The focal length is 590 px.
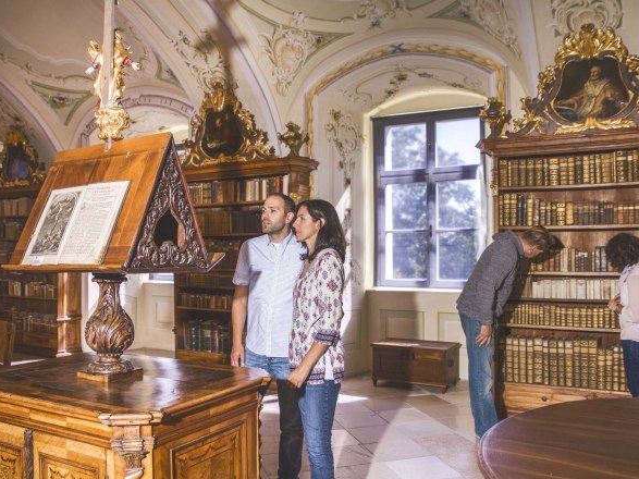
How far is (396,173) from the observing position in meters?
7.33

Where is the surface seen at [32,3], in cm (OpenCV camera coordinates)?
(-304, -250, 625)

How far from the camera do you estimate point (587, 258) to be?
4929 millimetres

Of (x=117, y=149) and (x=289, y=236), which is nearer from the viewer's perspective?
(x=117, y=149)

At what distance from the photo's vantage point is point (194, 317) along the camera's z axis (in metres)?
6.76

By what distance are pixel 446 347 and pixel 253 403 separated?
4283mm

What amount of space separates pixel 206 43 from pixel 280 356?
4248 mm

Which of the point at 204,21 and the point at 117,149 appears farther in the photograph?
the point at 204,21

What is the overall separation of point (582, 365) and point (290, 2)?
4199 mm

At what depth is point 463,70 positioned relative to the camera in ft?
19.7

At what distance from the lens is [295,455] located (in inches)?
115

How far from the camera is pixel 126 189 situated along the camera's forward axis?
1.86 metres

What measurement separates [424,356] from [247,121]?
10.1 ft

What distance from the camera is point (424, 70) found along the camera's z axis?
20.7 ft

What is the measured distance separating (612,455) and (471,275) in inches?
108

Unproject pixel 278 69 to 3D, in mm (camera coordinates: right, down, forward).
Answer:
(-440, -1809, 6279)

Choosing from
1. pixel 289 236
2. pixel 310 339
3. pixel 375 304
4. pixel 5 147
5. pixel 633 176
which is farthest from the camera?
pixel 5 147

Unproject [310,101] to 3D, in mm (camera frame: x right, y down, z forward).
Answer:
(-95, -1492, 6410)

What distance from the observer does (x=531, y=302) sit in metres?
5.19

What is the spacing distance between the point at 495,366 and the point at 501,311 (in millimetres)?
995

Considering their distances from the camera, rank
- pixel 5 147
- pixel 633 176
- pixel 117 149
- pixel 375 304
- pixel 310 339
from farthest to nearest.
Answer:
pixel 5 147 > pixel 375 304 > pixel 633 176 > pixel 310 339 > pixel 117 149

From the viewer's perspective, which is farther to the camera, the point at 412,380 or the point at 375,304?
the point at 375,304

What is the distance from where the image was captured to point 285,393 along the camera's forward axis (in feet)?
9.41
